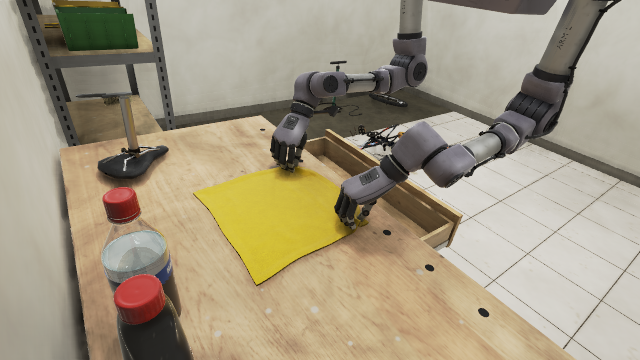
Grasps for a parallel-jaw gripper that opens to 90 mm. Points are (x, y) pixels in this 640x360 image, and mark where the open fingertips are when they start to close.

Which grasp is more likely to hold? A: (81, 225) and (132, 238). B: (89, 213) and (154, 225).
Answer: B

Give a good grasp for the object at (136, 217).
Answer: [[96, 223], [150, 209]]

